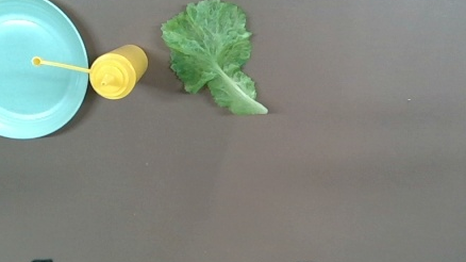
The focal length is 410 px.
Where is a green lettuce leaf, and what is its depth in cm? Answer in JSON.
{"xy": [206, 37], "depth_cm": 53.7}
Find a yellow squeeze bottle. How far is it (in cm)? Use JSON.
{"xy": [116, 71], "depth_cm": 41.5}
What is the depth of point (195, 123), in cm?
58.4
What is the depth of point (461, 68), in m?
0.560
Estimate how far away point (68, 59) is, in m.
0.553
